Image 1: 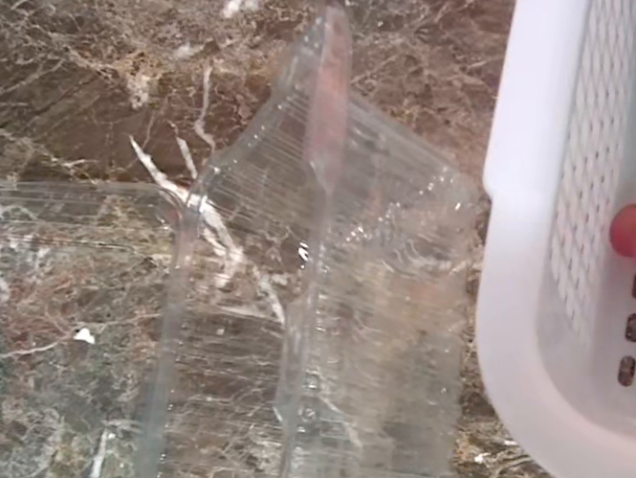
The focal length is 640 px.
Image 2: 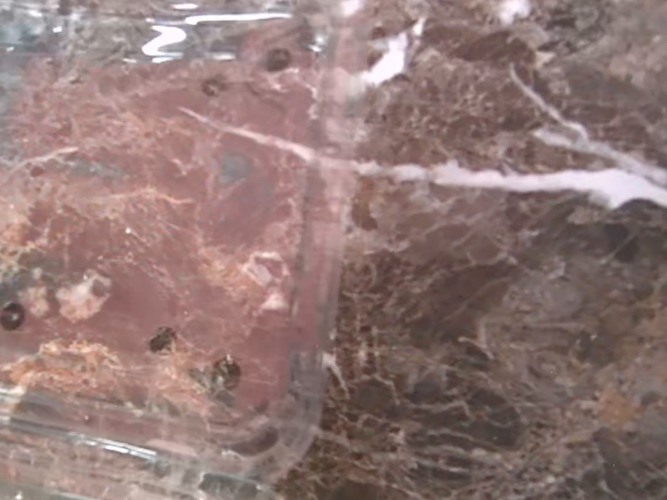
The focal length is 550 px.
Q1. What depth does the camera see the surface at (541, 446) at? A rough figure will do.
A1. 15 centimeters

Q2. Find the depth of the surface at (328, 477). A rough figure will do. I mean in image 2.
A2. 14 centimeters

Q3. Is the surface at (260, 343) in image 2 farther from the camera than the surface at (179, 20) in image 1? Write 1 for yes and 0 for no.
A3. 0

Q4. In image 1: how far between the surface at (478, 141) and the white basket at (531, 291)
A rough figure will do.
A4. 15 centimeters

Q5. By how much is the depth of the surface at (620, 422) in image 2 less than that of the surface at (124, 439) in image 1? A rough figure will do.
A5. 12 centimeters

